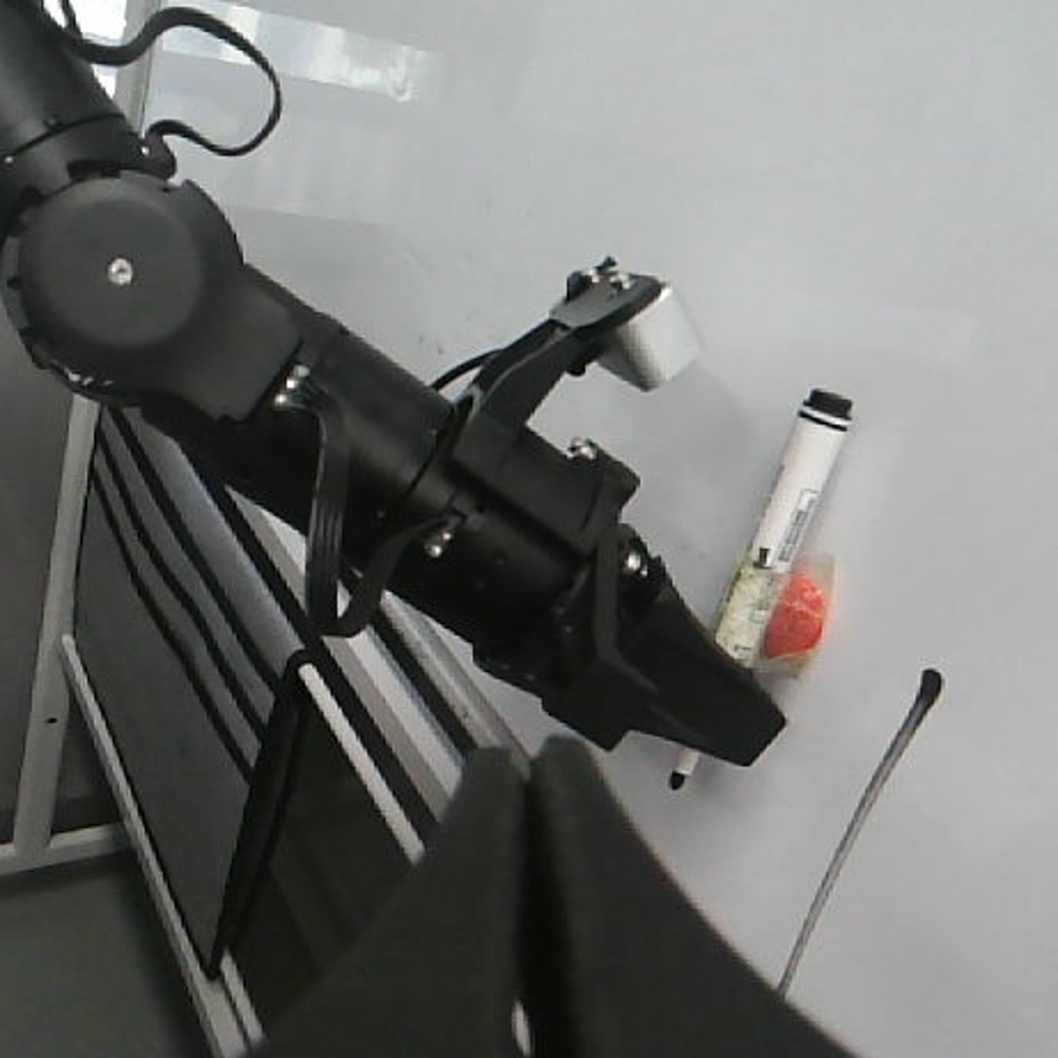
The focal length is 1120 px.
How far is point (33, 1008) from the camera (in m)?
1.141
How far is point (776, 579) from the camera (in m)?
0.353
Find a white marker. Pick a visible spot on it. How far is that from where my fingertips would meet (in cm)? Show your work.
Where the fingertips would meet: pixel (545, 827), depth ≈ 11.7 cm
White marker: pixel (822, 421), depth ≈ 34.5 cm
Ahead = object depth - fingertip depth = 34.5 - 11.7 = 22.8 cm
Right of the fingertips ≈ 8.6 cm
Down from the fingertips ≈ -6.3 cm
Straight-line distance = sqrt(ahead^2 + right^2 + down^2) = sqrt(22.8^2 + 8.6^2 + (-6.3)^2) = 25.2 cm
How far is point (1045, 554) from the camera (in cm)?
29.2
